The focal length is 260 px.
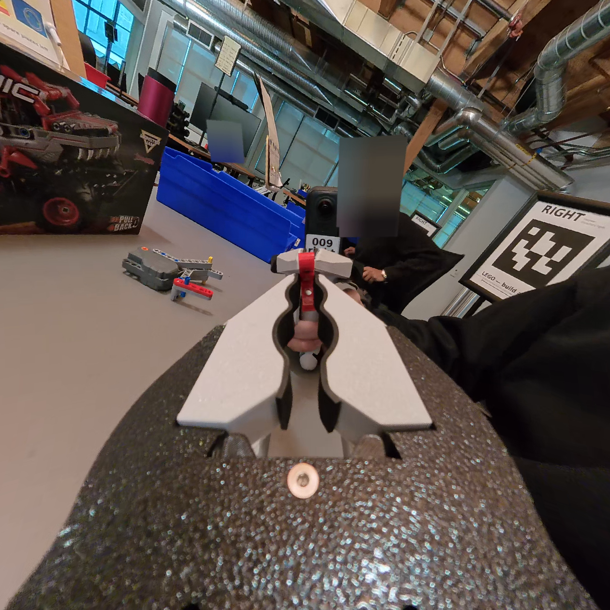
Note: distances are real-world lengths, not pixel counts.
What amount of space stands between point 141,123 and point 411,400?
367 mm

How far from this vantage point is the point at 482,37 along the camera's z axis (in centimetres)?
304.6

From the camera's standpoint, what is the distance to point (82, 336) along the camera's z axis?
0.596ft

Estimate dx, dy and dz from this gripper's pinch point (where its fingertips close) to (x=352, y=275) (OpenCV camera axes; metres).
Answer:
(0.044, -0.012, 0.081)

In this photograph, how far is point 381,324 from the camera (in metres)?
0.098

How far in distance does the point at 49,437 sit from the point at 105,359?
0.058 metres

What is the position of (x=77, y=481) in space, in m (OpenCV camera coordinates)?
(-0.105, 0.082, 0.119)

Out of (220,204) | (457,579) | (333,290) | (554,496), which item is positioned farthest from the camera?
(220,204)

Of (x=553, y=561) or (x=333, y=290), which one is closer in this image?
(x=553, y=561)

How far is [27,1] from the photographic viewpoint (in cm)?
28.3

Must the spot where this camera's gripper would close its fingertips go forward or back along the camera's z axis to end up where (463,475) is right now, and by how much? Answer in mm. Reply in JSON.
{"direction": "back", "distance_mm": 98}

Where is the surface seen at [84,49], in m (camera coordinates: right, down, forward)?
(-3.361, -3.888, 3.898)

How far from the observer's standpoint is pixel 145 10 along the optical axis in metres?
4.981

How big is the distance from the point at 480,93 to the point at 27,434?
176.42 inches

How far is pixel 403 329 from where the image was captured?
0.401 metres

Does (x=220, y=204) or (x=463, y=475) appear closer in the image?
(x=463, y=475)

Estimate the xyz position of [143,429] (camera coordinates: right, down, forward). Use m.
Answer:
(-0.039, 0.030, 0.062)

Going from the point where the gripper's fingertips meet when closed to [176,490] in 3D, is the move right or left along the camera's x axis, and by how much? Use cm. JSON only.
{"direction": "left", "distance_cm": 2.4}

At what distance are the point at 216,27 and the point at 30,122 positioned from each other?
6955 millimetres

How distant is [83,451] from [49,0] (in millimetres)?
507

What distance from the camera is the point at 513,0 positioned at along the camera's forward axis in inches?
99.88

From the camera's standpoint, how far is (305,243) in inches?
12.06

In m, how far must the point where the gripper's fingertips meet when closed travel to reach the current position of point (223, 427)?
0.102

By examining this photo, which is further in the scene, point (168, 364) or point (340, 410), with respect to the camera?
point (168, 364)

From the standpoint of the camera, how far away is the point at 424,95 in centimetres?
348.3

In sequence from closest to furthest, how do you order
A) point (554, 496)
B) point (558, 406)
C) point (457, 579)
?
point (457, 579), point (554, 496), point (558, 406)

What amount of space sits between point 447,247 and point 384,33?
2.727 meters
